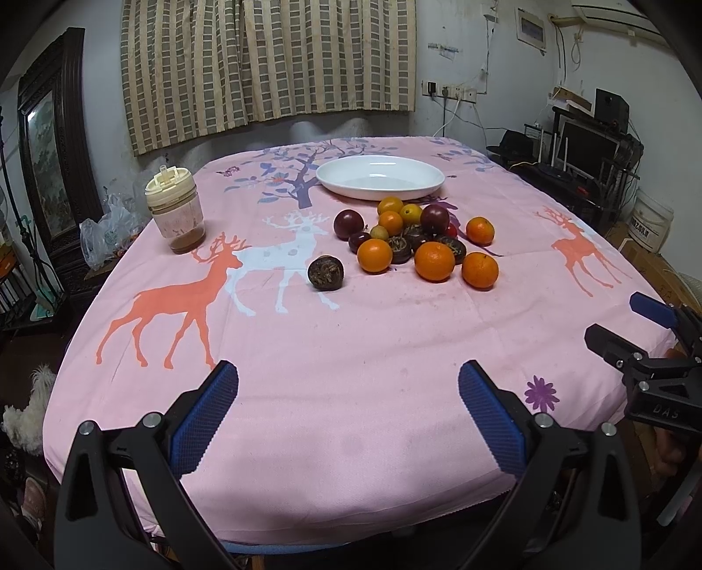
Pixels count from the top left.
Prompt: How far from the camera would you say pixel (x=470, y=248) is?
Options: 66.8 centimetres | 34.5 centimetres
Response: 34.5 centimetres

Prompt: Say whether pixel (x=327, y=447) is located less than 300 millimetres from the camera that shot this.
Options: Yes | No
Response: Yes

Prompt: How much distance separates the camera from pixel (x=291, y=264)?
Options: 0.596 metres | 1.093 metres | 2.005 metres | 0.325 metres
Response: 0.325 metres

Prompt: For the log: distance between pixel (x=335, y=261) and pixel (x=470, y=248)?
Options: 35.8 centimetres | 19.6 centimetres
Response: 19.6 centimetres

